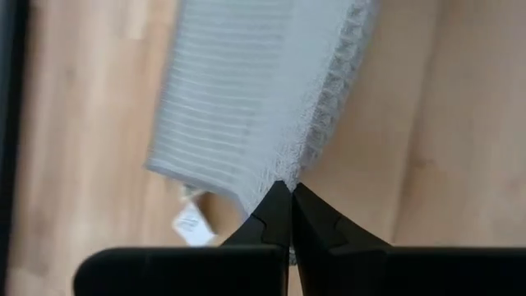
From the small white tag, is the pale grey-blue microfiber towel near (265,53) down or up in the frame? up
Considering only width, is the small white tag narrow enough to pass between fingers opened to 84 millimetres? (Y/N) Y
